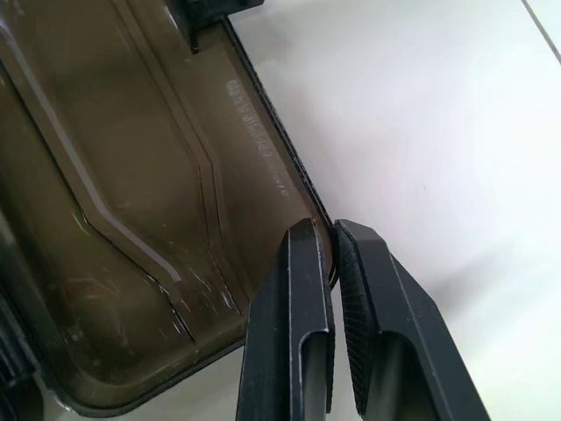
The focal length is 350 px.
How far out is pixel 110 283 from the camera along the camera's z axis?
9.3 centimetres

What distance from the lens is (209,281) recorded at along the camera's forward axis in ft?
0.32

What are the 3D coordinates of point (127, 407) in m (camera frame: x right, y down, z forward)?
(-0.036, 0.048, 0.083)

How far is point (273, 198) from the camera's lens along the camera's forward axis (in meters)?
0.10

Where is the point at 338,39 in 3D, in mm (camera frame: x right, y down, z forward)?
(23, -63, 126)

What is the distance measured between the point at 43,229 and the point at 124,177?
0.082ft

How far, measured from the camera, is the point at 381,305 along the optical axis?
0.06 m

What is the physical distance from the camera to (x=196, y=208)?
3.94 inches

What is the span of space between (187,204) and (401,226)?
7.1 cm

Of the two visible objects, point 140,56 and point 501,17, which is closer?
point 140,56

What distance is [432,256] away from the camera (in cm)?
11.8

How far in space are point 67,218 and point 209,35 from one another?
6.9 centimetres

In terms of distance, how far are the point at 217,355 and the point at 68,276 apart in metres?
0.04

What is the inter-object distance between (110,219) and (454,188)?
0.381 feet

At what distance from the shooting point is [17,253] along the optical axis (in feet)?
0.30

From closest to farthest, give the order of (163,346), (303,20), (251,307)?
1. (251,307)
2. (163,346)
3. (303,20)

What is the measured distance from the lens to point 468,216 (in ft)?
0.41

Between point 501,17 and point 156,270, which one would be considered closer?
point 156,270

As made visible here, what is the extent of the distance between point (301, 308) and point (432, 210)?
80mm

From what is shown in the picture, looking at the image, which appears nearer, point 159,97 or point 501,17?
point 159,97

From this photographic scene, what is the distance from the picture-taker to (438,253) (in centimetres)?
11.9

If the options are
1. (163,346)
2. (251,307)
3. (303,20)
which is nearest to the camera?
(251,307)

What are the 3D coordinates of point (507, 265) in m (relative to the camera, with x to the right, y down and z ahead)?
(0.085, 0.020, 0.126)
